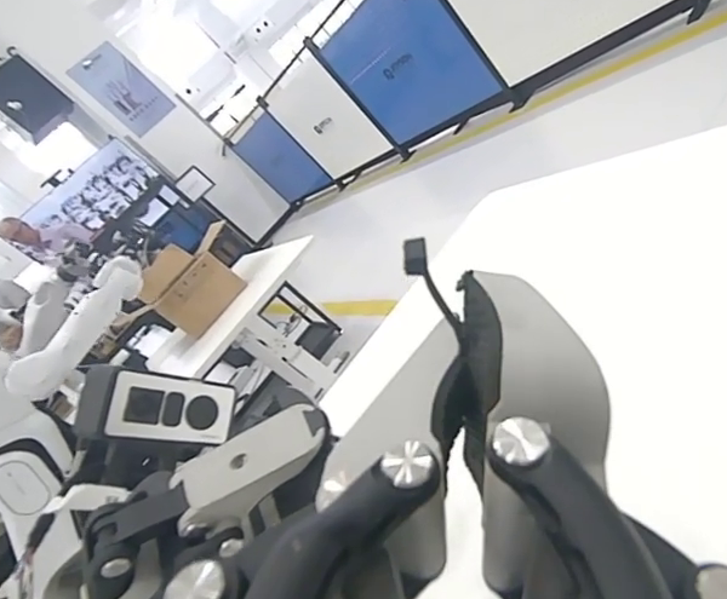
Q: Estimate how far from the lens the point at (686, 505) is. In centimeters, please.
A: approx. 24.0 centimeters
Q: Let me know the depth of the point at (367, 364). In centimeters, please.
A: approx. 64.0 centimeters
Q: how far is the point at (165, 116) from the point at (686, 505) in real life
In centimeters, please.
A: approx. 537.4 centimeters
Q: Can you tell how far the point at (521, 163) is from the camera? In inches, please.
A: approx. 97.7 inches
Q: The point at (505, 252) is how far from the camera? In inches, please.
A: approx. 22.6 inches
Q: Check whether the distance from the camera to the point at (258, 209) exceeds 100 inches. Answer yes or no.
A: yes
